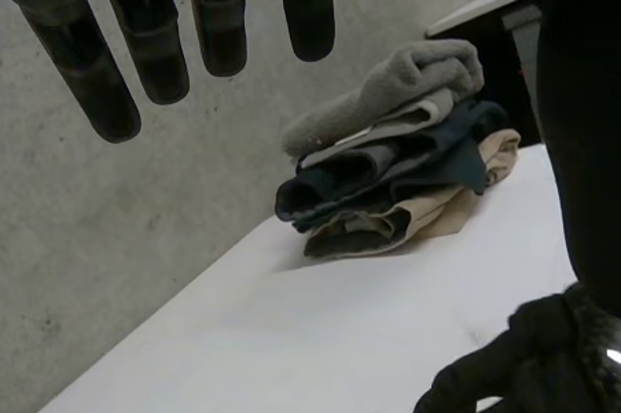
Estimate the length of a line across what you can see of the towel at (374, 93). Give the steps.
Real size ~ 21.9 cm
Endpoints: (293, 122), (477, 57)
Apparent size = sqrt((477 - 293)**2 + (122 - 57)**2) = 195 px
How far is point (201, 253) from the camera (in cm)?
84.9
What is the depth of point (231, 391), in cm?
46.2
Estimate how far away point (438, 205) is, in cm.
55.0
